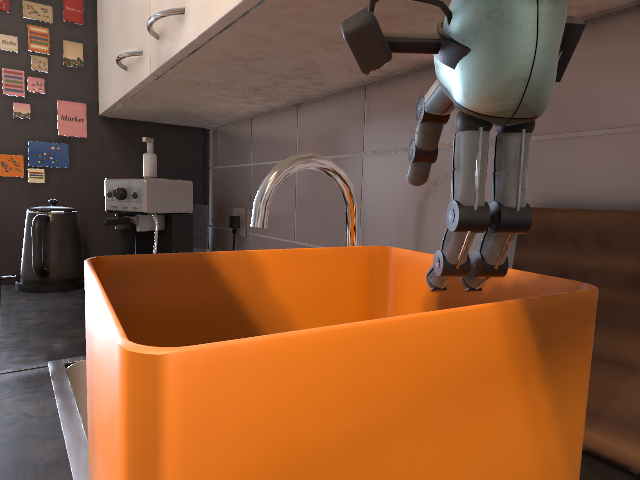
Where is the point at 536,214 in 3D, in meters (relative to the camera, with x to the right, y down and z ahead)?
(0.273, -0.032, 0.563)

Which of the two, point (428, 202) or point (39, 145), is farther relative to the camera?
point (39, 145)

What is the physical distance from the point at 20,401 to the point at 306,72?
26.14 inches

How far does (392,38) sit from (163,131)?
1386 millimetres

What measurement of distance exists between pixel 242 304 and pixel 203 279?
0.149 ft

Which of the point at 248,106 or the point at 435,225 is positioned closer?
the point at 435,225

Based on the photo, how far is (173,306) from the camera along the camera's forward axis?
386 millimetres

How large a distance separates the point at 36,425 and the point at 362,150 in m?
0.67

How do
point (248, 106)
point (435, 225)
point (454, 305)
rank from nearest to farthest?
point (454, 305)
point (435, 225)
point (248, 106)

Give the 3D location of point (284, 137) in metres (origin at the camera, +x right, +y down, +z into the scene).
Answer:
(-0.090, -0.259, 1.125)

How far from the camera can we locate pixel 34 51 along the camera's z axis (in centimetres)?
124.8

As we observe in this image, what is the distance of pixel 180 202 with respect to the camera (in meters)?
1.29

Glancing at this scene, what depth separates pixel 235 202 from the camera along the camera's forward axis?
4.535 ft

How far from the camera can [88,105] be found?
1.34m

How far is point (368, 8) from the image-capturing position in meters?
0.22

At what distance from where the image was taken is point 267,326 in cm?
43.4

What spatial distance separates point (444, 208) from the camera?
71.7 centimetres

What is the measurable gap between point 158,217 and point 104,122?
1.234 ft

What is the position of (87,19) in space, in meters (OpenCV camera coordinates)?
(-0.686, -0.651, 1.317)

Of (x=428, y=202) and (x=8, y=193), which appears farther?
(x=8, y=193)

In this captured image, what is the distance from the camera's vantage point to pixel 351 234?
2.511 ft

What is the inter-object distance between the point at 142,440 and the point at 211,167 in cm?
145.6

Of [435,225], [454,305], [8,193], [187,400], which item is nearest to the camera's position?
[187,400]
